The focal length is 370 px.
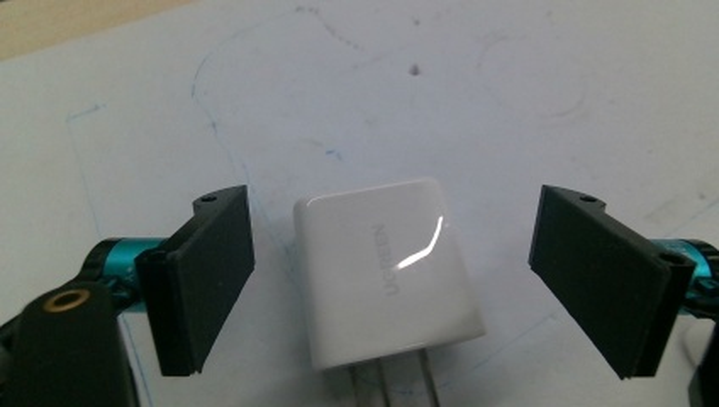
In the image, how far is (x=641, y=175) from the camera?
146 mm

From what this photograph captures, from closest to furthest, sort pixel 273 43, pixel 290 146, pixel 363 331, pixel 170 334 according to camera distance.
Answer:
pixel 170 334
pixel 363 331
pixel 290 146
pixel 273 43

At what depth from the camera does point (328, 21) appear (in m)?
0.18

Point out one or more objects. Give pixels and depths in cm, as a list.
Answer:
- white USB charger (385, 272): 10.2 cm

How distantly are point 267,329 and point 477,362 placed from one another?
6.7 centimetres

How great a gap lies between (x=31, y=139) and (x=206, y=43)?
3.22 inches

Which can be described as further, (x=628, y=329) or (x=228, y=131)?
(x=228, y=131)

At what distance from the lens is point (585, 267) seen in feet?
0.27

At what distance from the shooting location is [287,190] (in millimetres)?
139

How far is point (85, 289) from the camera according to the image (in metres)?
0.07

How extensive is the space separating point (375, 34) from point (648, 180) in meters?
0.13

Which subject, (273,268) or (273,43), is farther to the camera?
(273,43)

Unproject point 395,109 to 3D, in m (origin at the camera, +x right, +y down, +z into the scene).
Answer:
(0.015, -0.040, 0.158)

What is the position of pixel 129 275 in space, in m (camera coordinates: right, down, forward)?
(-0.047, 0.015, 0.075)

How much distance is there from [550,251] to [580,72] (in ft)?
0.38

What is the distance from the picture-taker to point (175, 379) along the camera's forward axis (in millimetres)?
110

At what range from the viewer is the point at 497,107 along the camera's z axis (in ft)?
0.52

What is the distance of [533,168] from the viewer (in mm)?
146
